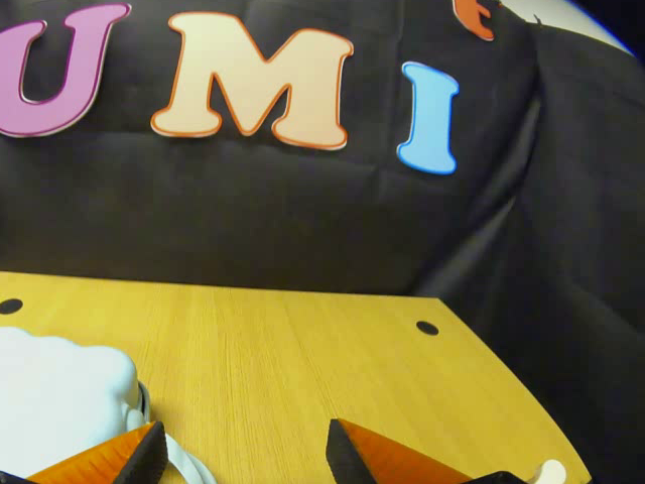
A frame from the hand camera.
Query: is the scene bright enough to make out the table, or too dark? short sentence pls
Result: It's bright enough to make out the table clearly.
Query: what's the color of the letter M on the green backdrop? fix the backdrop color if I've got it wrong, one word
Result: Black
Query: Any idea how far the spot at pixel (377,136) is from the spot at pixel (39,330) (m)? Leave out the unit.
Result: 0.717
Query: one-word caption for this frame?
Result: Tabletop
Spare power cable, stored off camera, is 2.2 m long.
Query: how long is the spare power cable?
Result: 2.2 m
